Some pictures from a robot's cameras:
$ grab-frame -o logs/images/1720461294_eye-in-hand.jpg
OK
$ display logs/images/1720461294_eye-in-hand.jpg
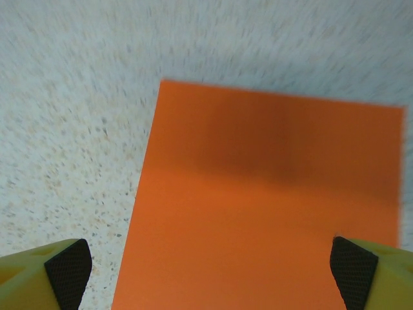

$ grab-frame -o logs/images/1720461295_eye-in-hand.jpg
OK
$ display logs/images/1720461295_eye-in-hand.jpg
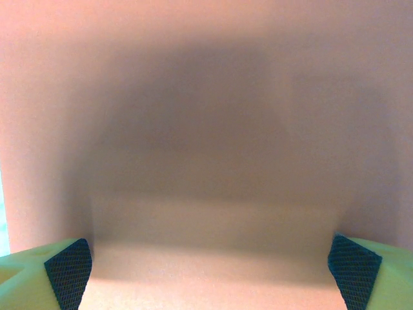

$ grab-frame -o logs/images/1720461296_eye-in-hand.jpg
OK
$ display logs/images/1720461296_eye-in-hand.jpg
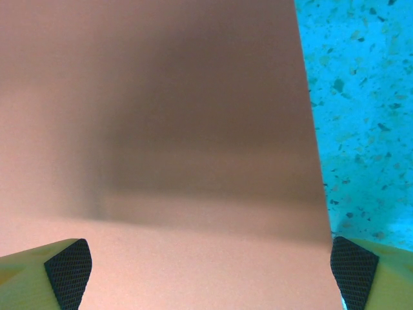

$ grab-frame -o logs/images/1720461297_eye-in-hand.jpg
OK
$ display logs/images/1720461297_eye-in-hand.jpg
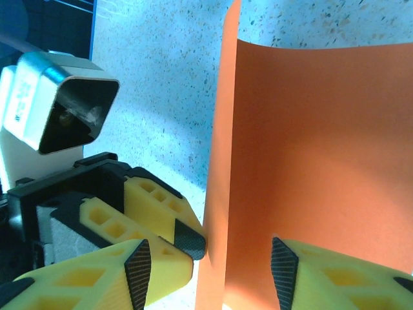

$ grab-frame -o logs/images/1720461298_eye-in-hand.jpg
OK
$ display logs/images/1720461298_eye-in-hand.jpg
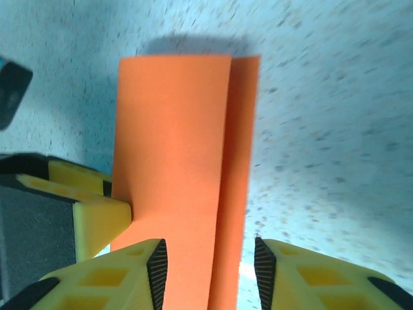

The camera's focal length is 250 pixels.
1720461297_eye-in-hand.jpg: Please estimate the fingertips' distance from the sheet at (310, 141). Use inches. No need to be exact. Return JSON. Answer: {"estimate_in": 3}
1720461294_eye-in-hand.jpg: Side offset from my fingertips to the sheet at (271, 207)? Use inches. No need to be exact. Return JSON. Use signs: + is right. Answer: {"right_in": 2}
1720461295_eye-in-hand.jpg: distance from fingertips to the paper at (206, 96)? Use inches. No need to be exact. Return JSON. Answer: {"estimate_in": 2}
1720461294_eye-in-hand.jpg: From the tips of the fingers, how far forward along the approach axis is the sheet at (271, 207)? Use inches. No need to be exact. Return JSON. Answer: {"estimate_in": 3}
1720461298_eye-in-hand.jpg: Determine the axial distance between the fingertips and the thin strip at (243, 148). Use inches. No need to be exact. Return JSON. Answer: {"estimate_in": 2}
